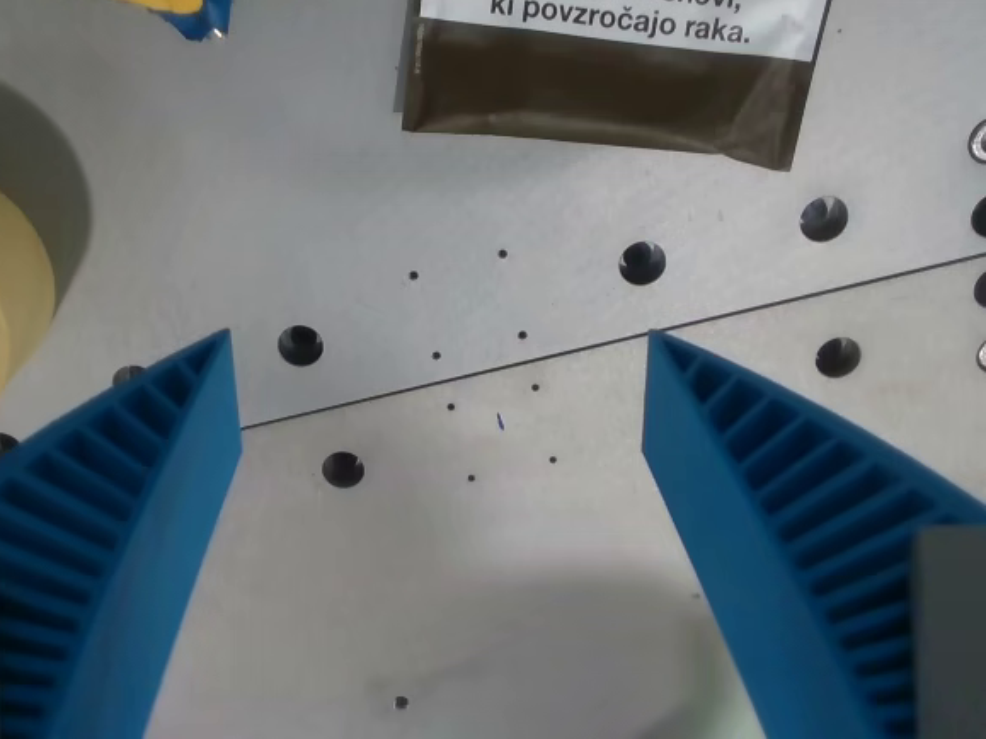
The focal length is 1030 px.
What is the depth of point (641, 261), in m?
0.404
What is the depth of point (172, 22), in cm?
34.3
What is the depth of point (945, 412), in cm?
43.6
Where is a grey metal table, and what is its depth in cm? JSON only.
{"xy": [458, 603], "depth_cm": 47.2}
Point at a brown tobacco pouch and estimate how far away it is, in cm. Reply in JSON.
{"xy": [620, 41], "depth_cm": 36.2}
